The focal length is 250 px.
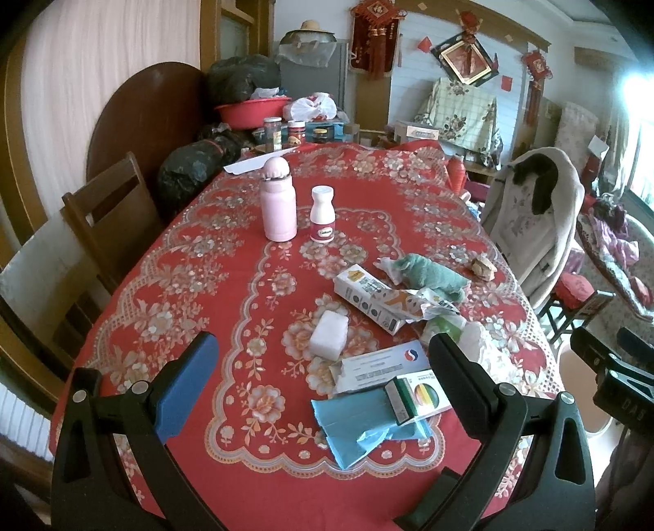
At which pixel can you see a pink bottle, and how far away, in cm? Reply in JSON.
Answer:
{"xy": [279, 204], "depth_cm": 45.2}

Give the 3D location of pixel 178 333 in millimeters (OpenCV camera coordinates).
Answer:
(-220, 101, 329)

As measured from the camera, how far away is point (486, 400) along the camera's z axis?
62 millimetres

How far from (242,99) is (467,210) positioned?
1.171 metres

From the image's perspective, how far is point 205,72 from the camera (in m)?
1.197

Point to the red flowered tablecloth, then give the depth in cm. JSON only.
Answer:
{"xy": [196, 286], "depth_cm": 40.7}

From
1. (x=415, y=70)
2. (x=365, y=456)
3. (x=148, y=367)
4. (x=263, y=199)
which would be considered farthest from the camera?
(x=415, y=70)

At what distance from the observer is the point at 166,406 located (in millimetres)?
62

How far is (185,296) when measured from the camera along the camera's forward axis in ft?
1.273

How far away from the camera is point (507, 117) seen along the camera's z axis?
2.067 m

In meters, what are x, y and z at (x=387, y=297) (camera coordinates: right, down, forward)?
(0.082, 0.039, 0.314)

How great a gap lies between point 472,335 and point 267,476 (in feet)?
1.003

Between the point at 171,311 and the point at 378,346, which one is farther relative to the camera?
the point at 171,311

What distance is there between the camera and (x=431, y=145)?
32.15 inches

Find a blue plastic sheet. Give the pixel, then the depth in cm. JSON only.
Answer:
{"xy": [360, 425], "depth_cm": 22.3}

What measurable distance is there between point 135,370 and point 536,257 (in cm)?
116.5

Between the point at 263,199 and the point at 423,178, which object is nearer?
the point at 263,199

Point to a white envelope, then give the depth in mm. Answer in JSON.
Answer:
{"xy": [379, 365], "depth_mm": 286}

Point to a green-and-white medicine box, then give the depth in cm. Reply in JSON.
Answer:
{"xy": [416, 394], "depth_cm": 22.0}

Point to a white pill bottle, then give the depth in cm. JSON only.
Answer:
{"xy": [322, 220], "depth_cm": 47.5}

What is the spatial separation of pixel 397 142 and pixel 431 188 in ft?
1.040

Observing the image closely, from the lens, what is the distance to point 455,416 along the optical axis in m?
0.242

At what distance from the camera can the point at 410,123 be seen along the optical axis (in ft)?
2.732
